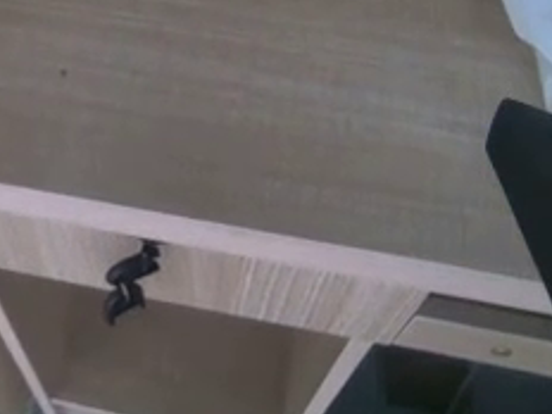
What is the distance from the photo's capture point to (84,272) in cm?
45.5

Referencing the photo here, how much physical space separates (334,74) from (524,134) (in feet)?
0.937

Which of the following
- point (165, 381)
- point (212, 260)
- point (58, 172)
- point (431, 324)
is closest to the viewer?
point (58, 172)

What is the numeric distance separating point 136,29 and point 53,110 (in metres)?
0.068

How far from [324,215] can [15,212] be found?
0.149 m

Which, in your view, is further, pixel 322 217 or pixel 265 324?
pixel 265 324

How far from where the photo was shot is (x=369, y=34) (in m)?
0.423

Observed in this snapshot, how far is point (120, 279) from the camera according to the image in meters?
0.395

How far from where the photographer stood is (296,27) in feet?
1.376

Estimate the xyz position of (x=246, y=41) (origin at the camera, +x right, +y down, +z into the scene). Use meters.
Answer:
(-0.016, -0.087, 0.409)

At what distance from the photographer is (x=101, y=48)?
1.293 ft

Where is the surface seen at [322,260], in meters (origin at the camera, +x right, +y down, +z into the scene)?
(0.020, 0.025, 0.372)

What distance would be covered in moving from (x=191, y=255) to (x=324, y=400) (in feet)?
1.011

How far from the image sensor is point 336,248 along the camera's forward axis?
0.363m

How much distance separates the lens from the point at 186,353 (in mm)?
919

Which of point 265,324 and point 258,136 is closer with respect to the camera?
point 258,136

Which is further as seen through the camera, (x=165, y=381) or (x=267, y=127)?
(x=165, y=381)

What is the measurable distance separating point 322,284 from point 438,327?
78mm

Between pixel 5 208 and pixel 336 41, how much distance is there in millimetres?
193

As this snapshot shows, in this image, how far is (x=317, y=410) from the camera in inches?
27.78

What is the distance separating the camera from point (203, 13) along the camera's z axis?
1.362 feet

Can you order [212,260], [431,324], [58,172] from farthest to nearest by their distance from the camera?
1. [431,324]
2. [212,260]
3. [58,172]

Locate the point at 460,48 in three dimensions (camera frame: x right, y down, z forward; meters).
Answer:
(0.094, -0.083, 0.427)
